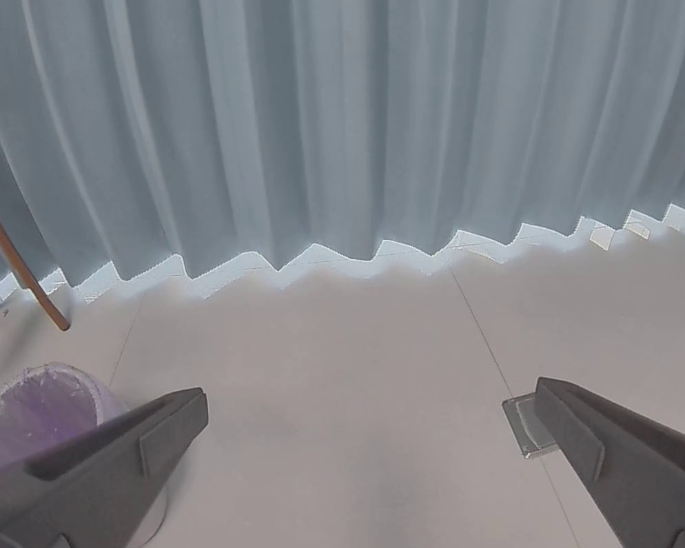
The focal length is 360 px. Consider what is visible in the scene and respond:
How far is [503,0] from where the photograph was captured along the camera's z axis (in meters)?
0.483

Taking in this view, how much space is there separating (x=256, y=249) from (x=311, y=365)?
14.78 inches

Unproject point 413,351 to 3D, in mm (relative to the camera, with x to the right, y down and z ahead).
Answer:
(131, 147, 667)

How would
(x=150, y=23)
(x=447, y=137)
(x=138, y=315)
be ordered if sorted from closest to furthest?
(x=150, y=23) < (x=447, y=137) < (x=138, y=315)

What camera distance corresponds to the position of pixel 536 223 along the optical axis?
0.849 m

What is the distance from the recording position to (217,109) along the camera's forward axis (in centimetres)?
67.6

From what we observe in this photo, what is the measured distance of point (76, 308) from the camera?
844 millimetres

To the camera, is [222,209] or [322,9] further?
[222,209]

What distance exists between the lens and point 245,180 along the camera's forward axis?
772 mm

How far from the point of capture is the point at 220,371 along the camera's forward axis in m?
0.684

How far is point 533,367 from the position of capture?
1.973 ft

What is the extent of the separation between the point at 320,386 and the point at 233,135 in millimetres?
523

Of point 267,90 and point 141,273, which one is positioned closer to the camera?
point 267,90

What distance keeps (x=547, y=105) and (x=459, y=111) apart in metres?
0.198

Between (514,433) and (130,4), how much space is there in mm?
953

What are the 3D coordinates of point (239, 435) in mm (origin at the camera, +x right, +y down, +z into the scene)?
(-174, 273, 584)

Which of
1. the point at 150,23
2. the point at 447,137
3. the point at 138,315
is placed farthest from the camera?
the point at 138,315

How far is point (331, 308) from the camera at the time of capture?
77.1cm

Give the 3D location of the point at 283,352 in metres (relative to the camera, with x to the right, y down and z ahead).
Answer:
(-0.115, 0.153, 0.701)

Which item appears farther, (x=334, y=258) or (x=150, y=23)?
(x=334, y=258)

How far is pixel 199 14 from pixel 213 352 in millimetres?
657

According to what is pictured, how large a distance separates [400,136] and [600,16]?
0.483 metres

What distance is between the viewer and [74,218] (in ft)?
2.564
